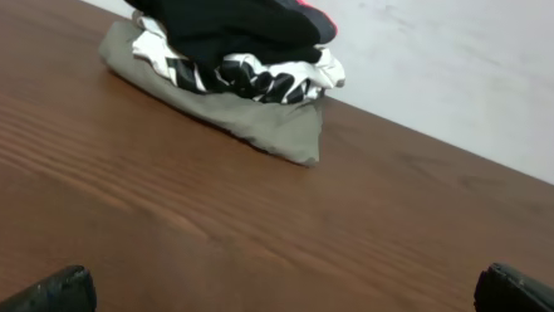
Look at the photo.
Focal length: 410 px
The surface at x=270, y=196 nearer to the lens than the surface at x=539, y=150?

yes

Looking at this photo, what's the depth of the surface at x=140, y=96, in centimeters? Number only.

44.8

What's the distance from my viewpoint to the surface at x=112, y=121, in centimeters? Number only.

39.6

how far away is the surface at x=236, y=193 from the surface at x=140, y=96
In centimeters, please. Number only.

16.7

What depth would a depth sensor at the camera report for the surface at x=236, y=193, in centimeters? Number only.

37.5

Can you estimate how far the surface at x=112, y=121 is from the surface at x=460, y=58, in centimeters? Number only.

46.6

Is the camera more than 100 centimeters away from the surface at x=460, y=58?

no

